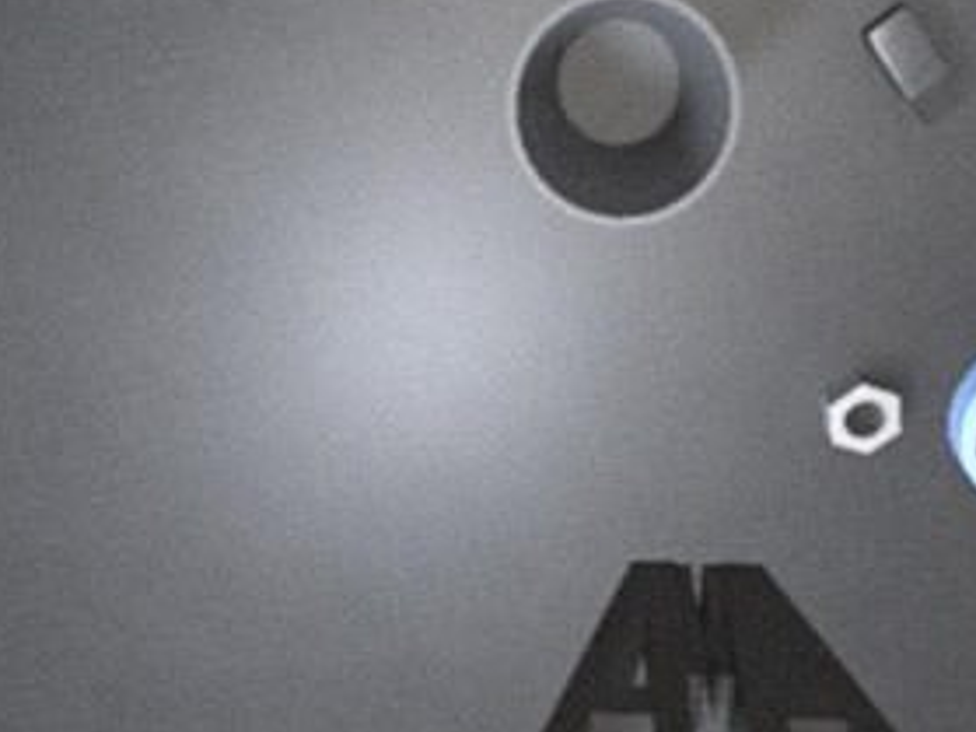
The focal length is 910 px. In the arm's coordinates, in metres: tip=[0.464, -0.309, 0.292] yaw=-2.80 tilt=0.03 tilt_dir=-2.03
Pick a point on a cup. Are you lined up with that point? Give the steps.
Cup: pixel (624, 106)
Going straight down, the gripper lands at: (622, 115)
Error right in the picture ≈ 0.001 m
Error up in the picture ≈ 0.003 m
Picture right, in the arm's axes = (cos(yaw), sin(yaw)) = (cos(-2.80), sin(-2.80)) = (-0.942, -0.335)
Picture up, in the arm's axes = (-sin(yaw), cos(yaw)) = (0.335, -0.942)
Move = error right × picture right + error up × picture up = 0.001 × (-0.942, -0.335) + 0.003 × (0.335, -0.942) = (0.000, -0.003) m
New position = tip + move = (0.464, -0.309) + (0.000, -0.003) = (0.464, -0.312) m
Length of the move = √(0.000² + (-0.003)²) = 0.003 m
Lined up (within 0.02 m)? 0.003 < 0.02, so yes
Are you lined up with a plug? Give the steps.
Plug: pixel (914, 61)
Going straight down, the gripper lands at: (622, 115)
Error right in the picture ≈ 0.117 m
Error up in the picture ≈ 0.023 m
Picture right, in the arm's axes = (cos(yaw), sin(yaw)) = (cos(-2.80), sin(-2.80)) = (-0.942, -0.335)
Picture up, in the arm's axes = (-sin(yaw), cos(yaw)) = (0.335, -0.942)
Move = error right × picture right + error up × picture up = 0.117 × (-0.942, -0.335) + 0.023 × (0.335, -0.942) = (-0.103, -0.061) m
New position = tip + move = (0.464, -0.309) + (-0.103, -0.061) = (0.361, -0.370) m
Length of the move = √((-0.103)² + (-0.061)²) = 0.120 m
Lined up (within 0.02 m)? 0.120 ≥ 0.02, so no
